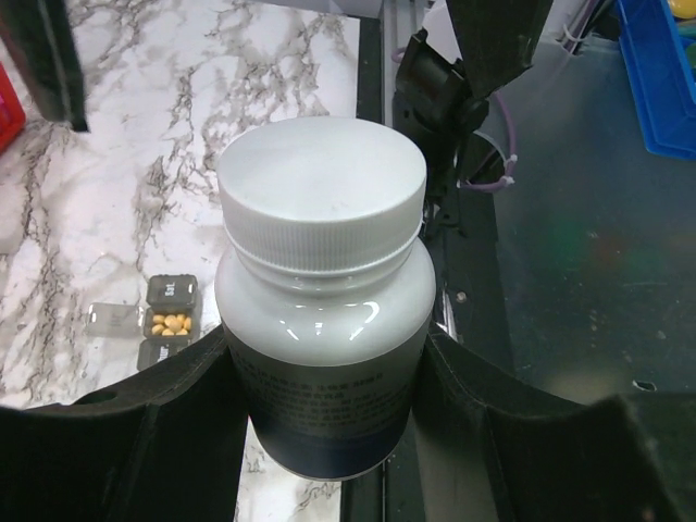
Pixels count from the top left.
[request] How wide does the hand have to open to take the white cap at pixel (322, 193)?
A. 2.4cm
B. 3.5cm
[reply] B
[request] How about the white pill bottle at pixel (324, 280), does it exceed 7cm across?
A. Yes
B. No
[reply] B
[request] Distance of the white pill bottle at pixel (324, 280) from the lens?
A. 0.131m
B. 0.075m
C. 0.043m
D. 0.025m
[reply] B
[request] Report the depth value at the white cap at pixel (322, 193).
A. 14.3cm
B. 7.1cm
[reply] B
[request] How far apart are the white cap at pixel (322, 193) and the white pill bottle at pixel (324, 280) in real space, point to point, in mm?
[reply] 15mm
